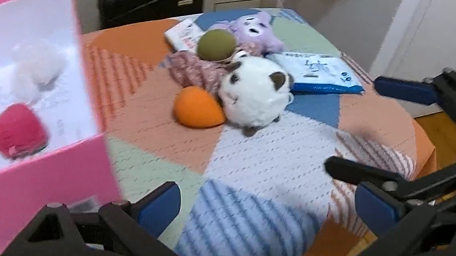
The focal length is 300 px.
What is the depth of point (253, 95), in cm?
28.4
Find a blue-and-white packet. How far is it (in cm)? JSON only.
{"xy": [319, 71], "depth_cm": 39.6}
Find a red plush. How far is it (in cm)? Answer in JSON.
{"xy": [19, 133], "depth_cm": 20.8}
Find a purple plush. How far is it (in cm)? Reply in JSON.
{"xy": [253, 31], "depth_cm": 40.3}
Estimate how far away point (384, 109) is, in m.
0.399
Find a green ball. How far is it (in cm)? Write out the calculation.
Position in the image: (215, 45)
Edges: (216, 29), (216, 61)
Apparent size = 61 − 29 = 32 px
Physical size ≈ 3.8 cm
Distance = focal length × physical size ÷ apparent size = 300 × 3.8 ÷ 32 = 35.6 cm
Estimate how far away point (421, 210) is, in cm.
8.6
